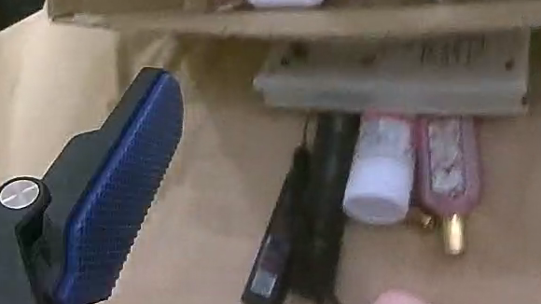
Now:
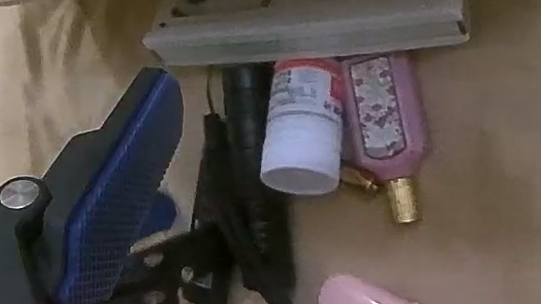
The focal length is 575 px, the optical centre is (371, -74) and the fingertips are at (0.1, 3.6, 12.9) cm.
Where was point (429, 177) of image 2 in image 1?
[479, 218]
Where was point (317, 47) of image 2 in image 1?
[403, 104]
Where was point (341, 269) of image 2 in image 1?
[394, 286]
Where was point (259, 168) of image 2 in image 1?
[341, 197]
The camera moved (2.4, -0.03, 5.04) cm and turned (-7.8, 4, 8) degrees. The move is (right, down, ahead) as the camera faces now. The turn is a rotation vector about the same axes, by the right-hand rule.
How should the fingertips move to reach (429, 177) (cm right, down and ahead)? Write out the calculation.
In image 1: (479, 218)
Lens distortion: too large to triangulate
Depth by eye ≈ 17.8 cm
Right of the camera ≈ 1.9 cm
Down from the camera ≈ 8.4 cm
From the fingertips = (right, down, depth) - fingertips = (1.9, 8.4, 17.8) - (0.1, 3.6, 12.9) = (1.8, 4.8, 4.9) cm
Would the fingertips close on that exact spot? no
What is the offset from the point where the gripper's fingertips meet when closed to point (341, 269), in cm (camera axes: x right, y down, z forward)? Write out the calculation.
In image 1: (394, 286)
Lens distortion: too large to triangulate
Depth by eye ≈ 18.0 cm
Right of the camera ≈ -1.1 cm
Down from the camera ≈ 12.3 cm
From the fingertips = (right, down, depth) - fingertips = (-1.1, 12.3, 18.0) - (0.1, 3.6, 12.9) = (-1.2, 8.7, 5.1) cm
Would the fingertips close on that exact spot? no
